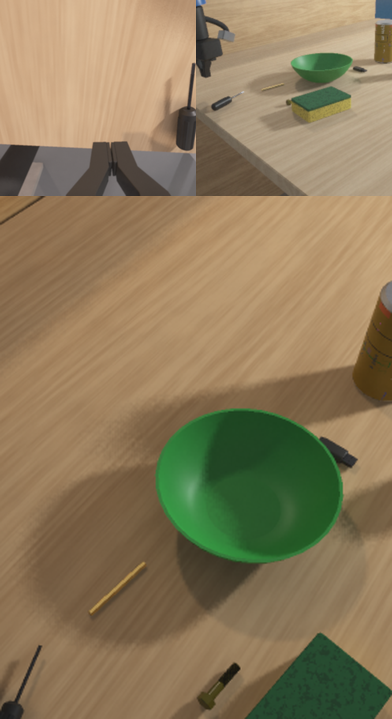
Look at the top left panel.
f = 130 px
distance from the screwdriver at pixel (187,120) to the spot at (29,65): 16.1 centimetres.
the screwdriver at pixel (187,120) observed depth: 13.6 centimetres.
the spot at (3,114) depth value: 14.1 centimetres.
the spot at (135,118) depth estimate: 15.2 centimetres.
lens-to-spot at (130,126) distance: 15.7 centimetres.
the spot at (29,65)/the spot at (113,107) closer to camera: The spot at (29,65).
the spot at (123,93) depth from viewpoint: 13.7 centimetres.
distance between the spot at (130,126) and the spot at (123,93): 4.5 centimetres.
